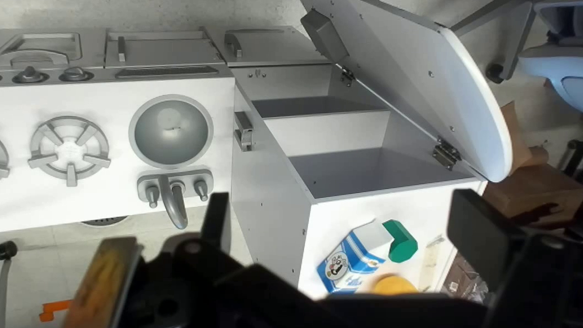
**Depth to the carton @ <356, 256>, please.**
~50 centimetres

**how far the carton @ <356, 256> from point <501, 308>**
~43 centimetres

**nearer the camera? point <297, 41> or point <115, 113>**
point <115, 113>

